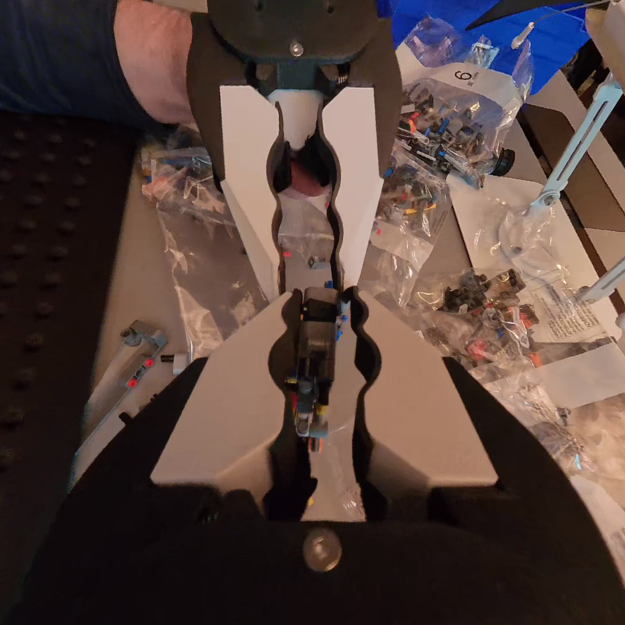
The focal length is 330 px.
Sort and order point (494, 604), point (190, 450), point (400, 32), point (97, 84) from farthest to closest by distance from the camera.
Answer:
point (400, 32), point (97, 84), point (190, 450), point (494, 604)

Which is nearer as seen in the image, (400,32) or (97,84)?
(97,84)

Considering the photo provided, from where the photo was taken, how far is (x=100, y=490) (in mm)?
61

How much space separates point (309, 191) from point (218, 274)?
0.357 feet

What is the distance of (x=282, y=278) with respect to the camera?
15.1 centimetres

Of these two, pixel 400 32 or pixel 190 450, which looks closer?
pixel 190 450

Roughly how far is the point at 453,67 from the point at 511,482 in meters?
0.49

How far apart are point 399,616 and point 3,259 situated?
286 mm

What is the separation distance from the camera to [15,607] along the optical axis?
15.0 centimetres

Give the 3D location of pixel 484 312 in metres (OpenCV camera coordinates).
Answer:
(0.154, 0.001, 0.284)

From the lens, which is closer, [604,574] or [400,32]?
[604,574]

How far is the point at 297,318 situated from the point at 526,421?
0.22m

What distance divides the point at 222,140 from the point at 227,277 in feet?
0.44

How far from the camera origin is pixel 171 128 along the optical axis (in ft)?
0.99

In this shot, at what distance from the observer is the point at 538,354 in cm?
28.9

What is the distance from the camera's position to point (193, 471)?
6.4cm

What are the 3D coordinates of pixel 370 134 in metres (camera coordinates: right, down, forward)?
(0.027, -0.081, 0.151)

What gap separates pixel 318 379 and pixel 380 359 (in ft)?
0.16

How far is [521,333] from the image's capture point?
0.28 meters

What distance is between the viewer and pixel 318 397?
0.14 metres

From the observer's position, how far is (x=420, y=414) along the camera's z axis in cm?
7.5

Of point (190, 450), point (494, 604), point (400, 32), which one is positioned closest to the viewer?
point (494, 604)

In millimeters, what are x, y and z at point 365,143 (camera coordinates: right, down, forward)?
(25, -77, 151)
